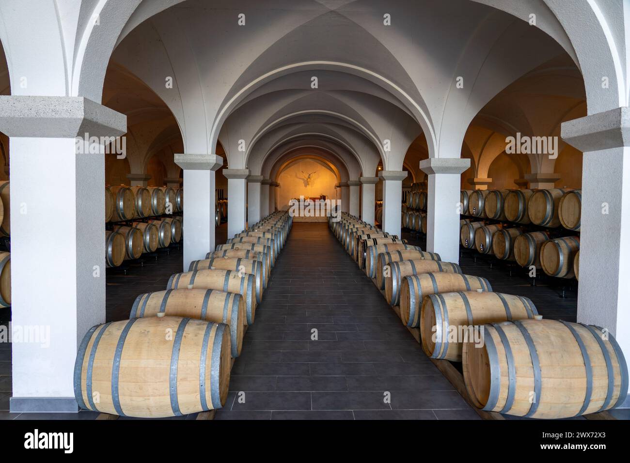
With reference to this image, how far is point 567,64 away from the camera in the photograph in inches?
368

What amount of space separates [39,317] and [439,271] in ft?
17.0

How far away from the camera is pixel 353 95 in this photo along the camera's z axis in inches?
520

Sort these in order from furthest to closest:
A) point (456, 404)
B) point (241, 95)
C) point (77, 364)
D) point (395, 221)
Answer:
point (395, 221) > point (241, 95) > point (456, 404) > point (77, 364)

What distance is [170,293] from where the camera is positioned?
14.6 feet

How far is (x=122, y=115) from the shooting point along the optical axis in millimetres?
3965

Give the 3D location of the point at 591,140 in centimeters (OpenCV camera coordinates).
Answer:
(259, -85, 402)

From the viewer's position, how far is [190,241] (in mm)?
8906

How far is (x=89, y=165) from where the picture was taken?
3.83 m

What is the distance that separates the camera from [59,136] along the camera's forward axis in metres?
3.55

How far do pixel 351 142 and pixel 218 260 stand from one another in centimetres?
1434

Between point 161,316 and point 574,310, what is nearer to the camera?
point 161,316

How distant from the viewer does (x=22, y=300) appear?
11.7 ft

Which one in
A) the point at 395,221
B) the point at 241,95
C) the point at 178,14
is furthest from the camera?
the point at 395,221

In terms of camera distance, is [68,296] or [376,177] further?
[376,177]

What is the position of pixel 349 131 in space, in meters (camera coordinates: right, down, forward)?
(1.55, -4.49, 19.22)

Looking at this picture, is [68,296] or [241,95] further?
[241,95]

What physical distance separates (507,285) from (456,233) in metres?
1.55

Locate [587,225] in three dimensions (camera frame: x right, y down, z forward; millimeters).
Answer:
(2674, -55, 4211)

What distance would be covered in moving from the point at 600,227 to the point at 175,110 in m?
7.54

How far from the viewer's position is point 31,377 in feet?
11.7

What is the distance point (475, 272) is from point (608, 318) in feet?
23.0

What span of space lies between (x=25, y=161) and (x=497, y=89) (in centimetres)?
821
